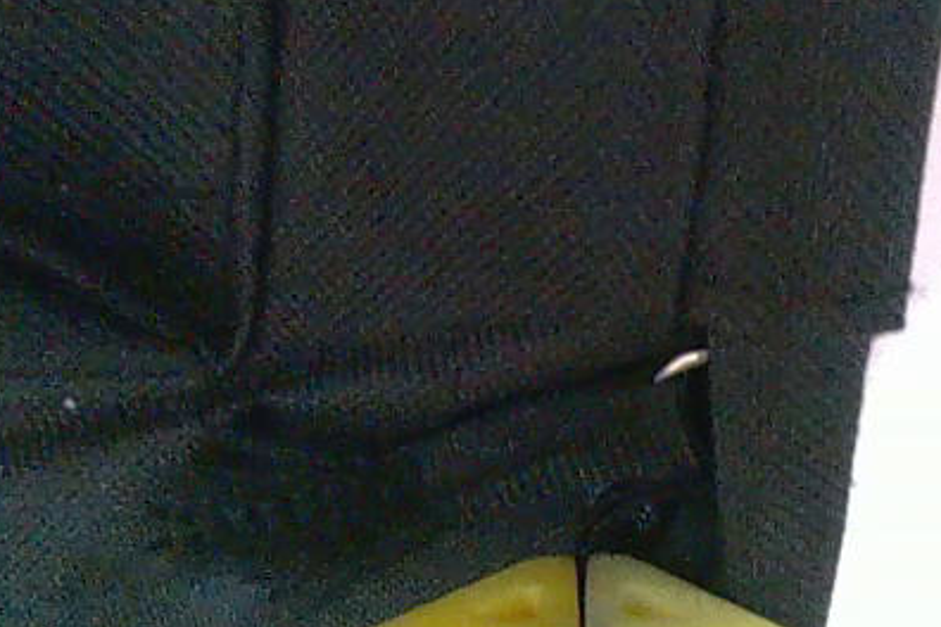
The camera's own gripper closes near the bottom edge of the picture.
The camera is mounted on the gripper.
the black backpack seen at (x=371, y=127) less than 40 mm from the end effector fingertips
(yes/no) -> No
